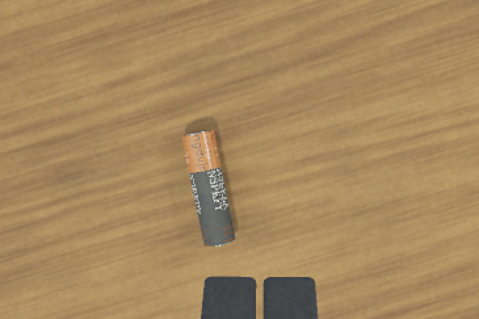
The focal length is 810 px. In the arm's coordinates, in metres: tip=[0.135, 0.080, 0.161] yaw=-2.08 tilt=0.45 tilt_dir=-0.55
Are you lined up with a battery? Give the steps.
Battery: pixel (209, 188)
Where the gripper would land: (248, 164)
Offset right in the image ≈ -0.017 m
Offset up in the image ≈ -0.008 m
Image right, in the arm's axes = (cos(yaw), sin(yaw)) = (cos(-2.08), sin(-2.08)) = (-0.487, -0.873)
Image up, in the arm's axes = (-sin(yaw), cos(yaw)) = (0.873, -0.487)
Move = offset right × image right + offset up × image up = -0.017 × (-0.487, -0.873) + (-0.008) × (0.873, -0.487) = (0.001, 0.019) m
Goal = tip + move = (0.135, 0.080) + (0.001, 0.019) = (0.136, 0.099) m
Length of the move = √(0.001² + 0.019²) = 0.019 m
Lined up (within 0.02 m)? 0.019 < 0.02, so yes
